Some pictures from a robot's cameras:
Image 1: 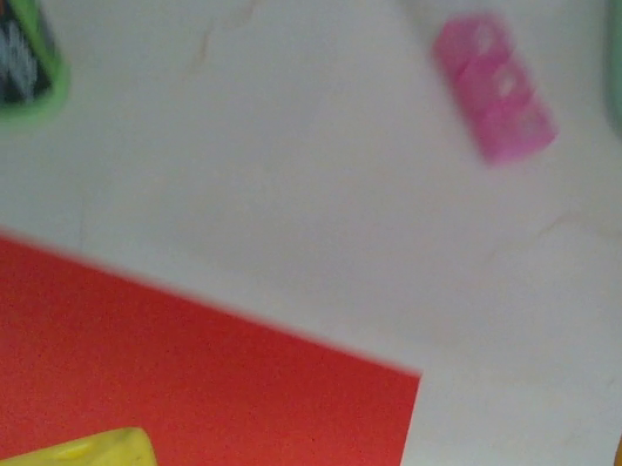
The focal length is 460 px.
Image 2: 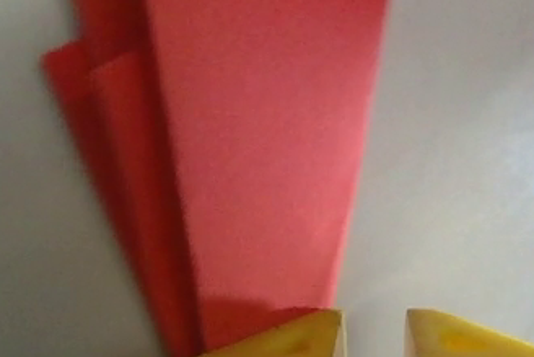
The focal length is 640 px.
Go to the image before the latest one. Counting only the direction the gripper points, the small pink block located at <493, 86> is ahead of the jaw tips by 21.0 cm.
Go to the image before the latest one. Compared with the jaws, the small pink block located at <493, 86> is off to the right.
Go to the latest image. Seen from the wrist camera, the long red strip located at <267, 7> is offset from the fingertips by 1.3 cm left.
